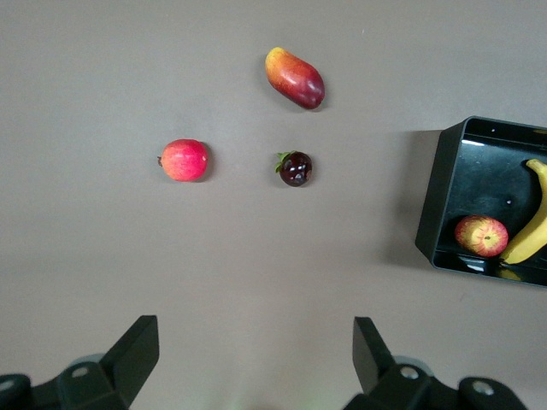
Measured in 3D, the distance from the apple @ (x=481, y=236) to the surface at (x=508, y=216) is 4 inches.
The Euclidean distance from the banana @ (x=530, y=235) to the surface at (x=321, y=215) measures 14 inches.
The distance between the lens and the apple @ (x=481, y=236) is 22 inches.
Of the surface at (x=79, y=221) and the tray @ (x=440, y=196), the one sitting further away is the surface at (x=79, y=221).
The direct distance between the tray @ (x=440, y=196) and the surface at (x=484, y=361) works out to 15 inches.
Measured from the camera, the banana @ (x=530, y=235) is 23 inches away.
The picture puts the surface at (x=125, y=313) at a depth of 27 inches.
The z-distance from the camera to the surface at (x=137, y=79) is 24 inches.
